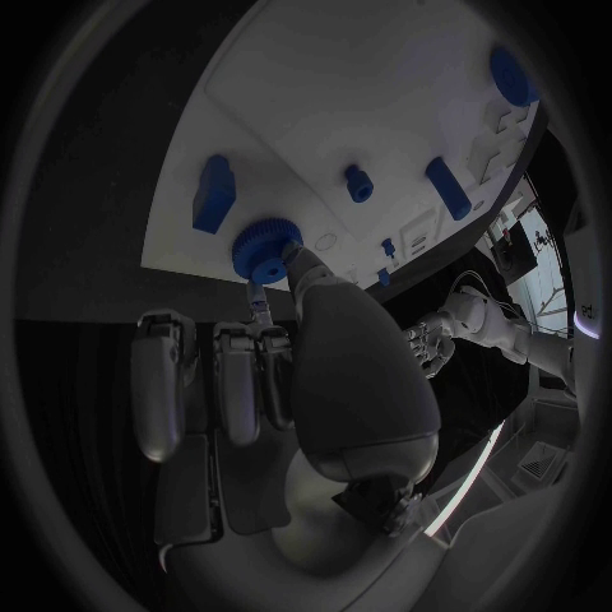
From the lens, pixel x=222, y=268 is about 0.145 meters away.
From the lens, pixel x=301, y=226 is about 0.133 meters away.
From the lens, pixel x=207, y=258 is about 0.126 meters away.
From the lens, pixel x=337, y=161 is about 0.077 meters away.
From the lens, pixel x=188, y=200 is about 0.078 meters away.
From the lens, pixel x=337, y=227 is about 0.148 meters away.
